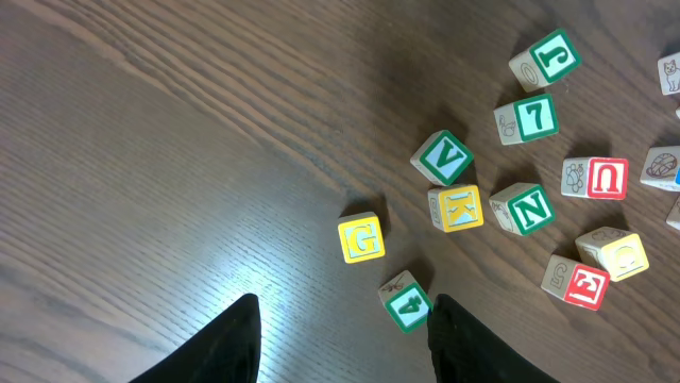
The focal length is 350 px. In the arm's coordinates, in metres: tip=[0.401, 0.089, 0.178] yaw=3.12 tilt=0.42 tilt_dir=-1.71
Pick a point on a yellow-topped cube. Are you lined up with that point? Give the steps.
Yellow-topped cube: pixel (359, 232)
Where the gripper would land: (329, 225)
Offset right in the picture: about 0.021 m
Offset up in the picture: about -0.002 m
Picture right, in the arm's axes = (cos(yaw), sin(yaw)) = (cos(3.12), sin(3.12)) = (-1.000, 0.022)
Picture up, in the arm's axes = (-sin(yaw), cos(yaw)) = (-0.022, -1.000)
Move = offset right * picture right + offset up * picture up = 0.021 * (-1.000, 0.022) + (-0.002) * (-0.022, -1.000) = (-0.021, 0.002) m
Target = tip + move = (0.401, 0.089) + (-0.021, 0.002) = (0.380, 0.091) m
Distance to move = sqrt((-0.021)^2 + 0.002^2) = 0.021 m
Lined up (within 0.02 m)? 0.021 >= 0.02, so no
